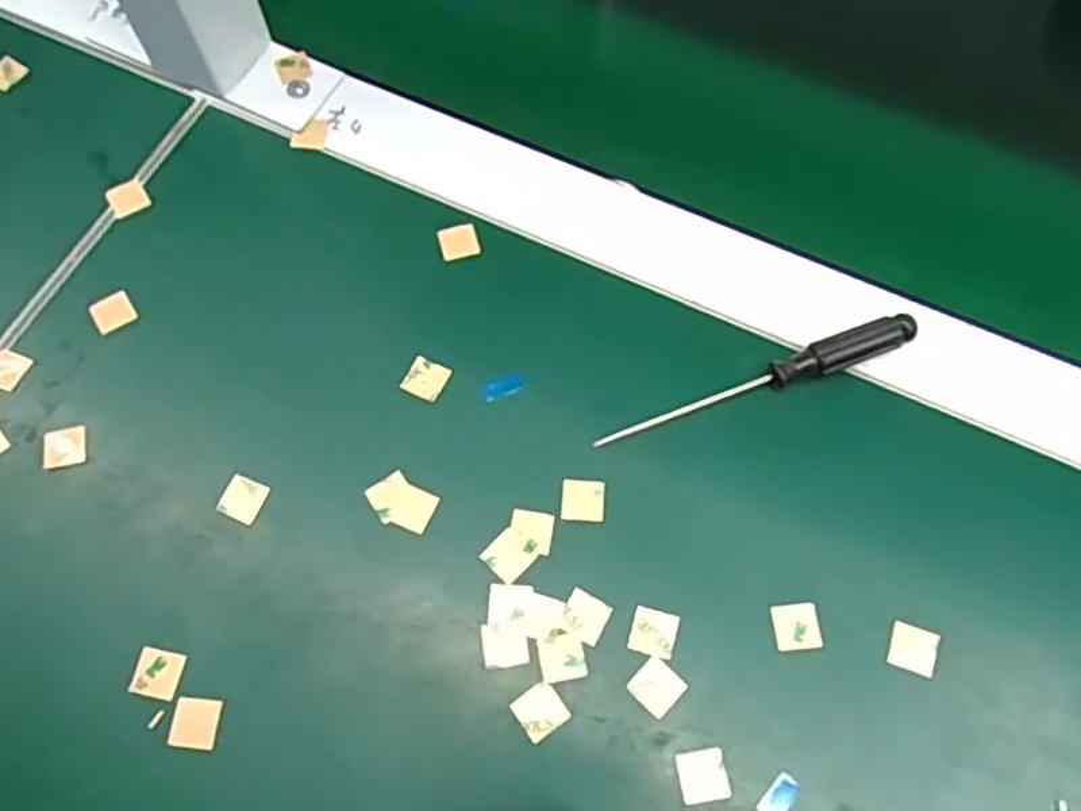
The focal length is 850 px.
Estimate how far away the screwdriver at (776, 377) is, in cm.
32.7
